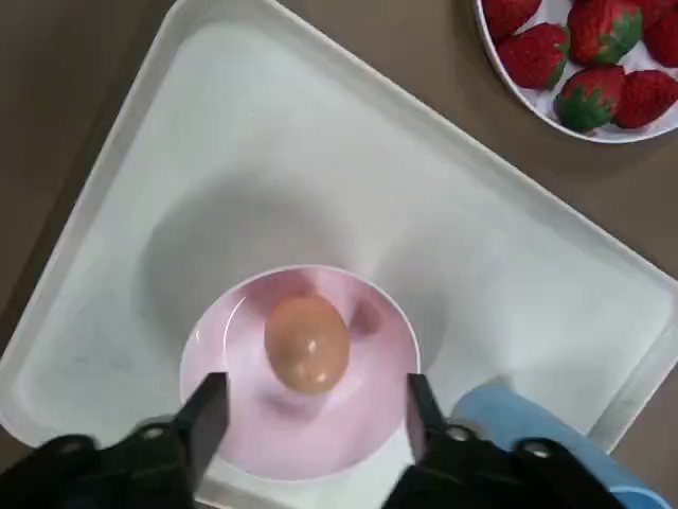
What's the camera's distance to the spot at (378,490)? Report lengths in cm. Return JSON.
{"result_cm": 28.0}

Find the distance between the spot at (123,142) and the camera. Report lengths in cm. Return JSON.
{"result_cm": 20.4}

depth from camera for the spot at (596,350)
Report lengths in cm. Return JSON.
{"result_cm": 28.5}

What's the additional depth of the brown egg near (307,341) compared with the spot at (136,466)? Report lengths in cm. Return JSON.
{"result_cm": 10.6}

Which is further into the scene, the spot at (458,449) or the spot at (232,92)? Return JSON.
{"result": "spot at (232,92)"}

